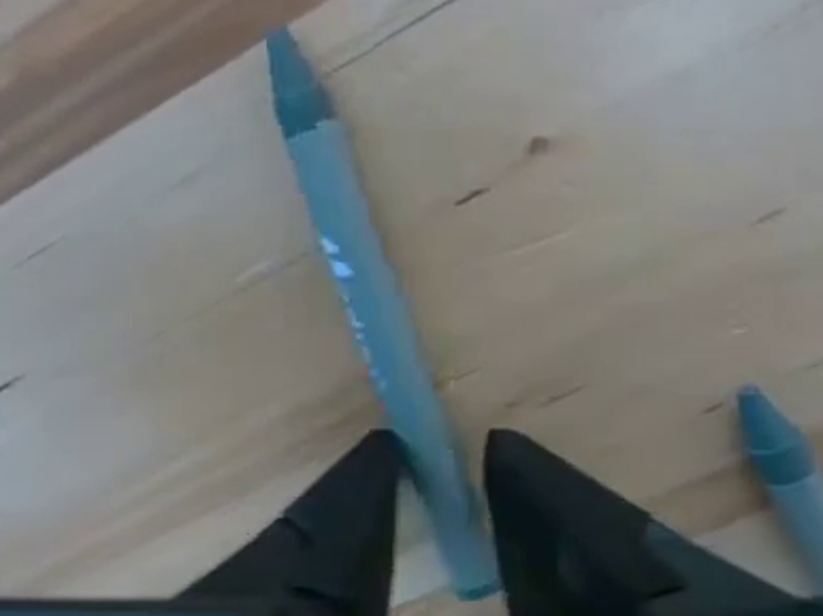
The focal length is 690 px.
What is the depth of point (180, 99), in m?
0.095
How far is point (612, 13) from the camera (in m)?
0.087
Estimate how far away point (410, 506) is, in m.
0.108
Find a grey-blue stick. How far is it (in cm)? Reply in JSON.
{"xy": [312, 128], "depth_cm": 9.2}
